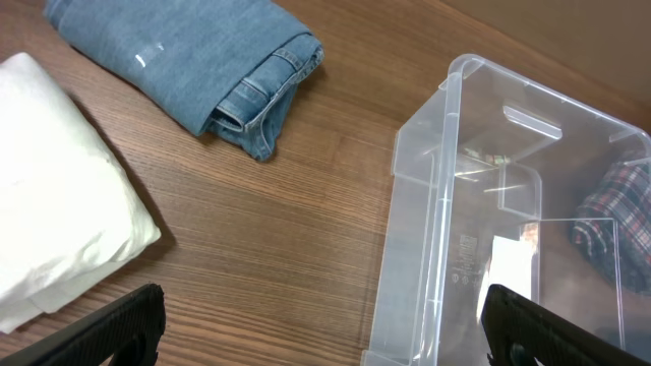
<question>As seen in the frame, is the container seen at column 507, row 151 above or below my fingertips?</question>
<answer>above</answer>
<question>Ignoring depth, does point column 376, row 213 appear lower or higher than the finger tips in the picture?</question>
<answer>higher</answer>
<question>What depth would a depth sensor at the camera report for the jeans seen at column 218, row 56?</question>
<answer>32.8 centimeters</answer>
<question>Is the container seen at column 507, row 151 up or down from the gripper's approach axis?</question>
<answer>down</answer>
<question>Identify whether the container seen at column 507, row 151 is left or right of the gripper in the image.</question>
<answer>right</answer>
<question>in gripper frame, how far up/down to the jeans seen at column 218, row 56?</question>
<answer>up 4.2 centimeters</answer>
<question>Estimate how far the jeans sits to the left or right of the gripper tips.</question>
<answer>left 10.8 centimeters</answer>
